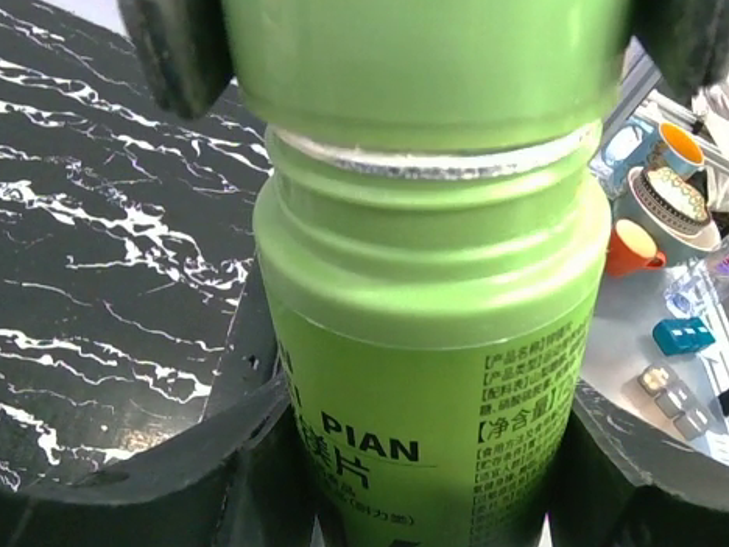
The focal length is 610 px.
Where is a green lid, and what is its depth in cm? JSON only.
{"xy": [464, 31], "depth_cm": 5.4}
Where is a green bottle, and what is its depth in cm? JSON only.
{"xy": [430, 281], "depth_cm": 7.0}
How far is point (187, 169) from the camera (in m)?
0.55
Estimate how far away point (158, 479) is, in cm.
7.4
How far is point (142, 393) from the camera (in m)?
0.40
